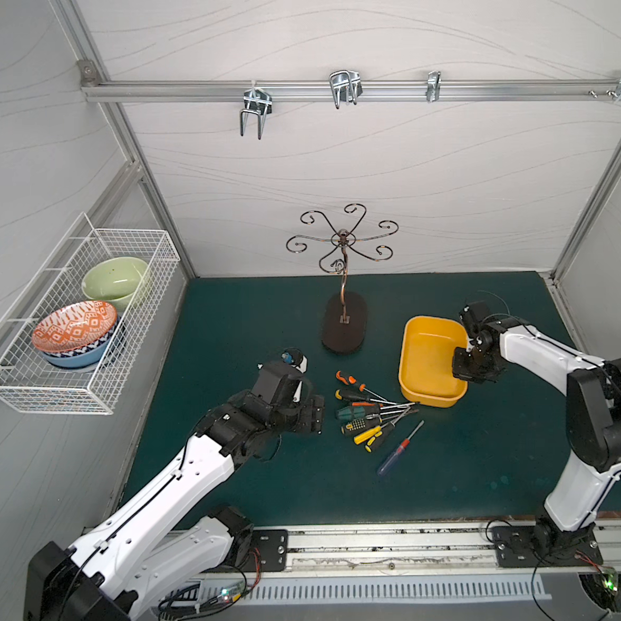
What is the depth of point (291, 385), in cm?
60.4
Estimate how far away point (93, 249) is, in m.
0.764
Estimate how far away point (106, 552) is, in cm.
41.2
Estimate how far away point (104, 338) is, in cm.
59.9
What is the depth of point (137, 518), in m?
0.442
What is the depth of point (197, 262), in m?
1.220
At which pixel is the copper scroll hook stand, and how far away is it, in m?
(335, 261), 0.798 m
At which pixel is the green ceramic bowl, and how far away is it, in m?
(116, 280), 0.750 m
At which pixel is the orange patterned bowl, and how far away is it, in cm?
(86, 322), 65.7 cm
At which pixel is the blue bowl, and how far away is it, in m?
(89, 355), 0.583 m
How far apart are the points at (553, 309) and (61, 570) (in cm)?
121.1
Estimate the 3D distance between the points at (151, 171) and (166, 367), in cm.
50.7
